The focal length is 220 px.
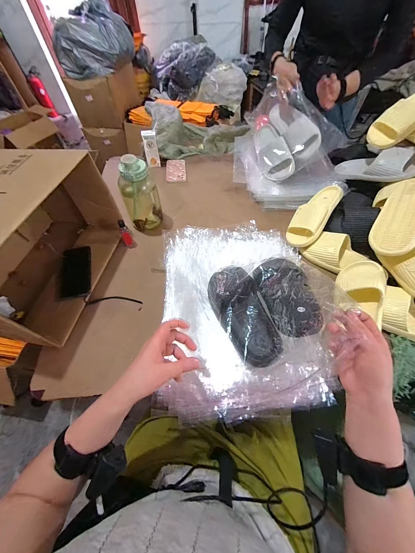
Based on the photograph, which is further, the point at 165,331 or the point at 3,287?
the point at 3,287

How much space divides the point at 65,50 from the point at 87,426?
2548 mm

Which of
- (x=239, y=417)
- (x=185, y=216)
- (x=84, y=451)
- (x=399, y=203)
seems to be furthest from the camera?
(x=185, y=216)

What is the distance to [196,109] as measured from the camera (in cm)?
218.9

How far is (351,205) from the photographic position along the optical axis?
0.703 m

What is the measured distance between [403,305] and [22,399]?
5.147ft

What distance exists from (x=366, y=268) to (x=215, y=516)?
594mm

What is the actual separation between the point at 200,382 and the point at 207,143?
1.279m

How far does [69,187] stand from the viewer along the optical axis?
2.046ft

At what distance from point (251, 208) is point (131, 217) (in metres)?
0.428

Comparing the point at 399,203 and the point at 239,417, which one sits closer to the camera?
the point at 239,417

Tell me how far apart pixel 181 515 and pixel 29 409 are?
121.2 centimetres

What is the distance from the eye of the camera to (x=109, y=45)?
1715 millimetres

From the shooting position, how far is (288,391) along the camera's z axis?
1.371 feet

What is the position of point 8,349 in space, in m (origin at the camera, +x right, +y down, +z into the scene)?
(-0.989, 0.364, 1.075)

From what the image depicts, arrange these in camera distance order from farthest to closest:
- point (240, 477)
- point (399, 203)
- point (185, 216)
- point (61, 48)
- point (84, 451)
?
1. point (61, 48)
2. point (185, 216)
3. point (399, 203)
4. point (240, 477)
5. point (84, 451)

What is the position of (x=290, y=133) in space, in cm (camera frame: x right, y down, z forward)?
(32.1, -55.0, 83.3)

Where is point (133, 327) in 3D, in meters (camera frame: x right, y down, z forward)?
(-0.188, 0.129, 0.547)

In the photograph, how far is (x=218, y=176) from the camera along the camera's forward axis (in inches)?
35.79

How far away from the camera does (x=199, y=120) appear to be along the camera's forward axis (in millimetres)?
1953

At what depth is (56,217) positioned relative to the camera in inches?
30.78

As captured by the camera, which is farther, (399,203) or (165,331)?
(399,203)

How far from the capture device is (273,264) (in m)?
0.478
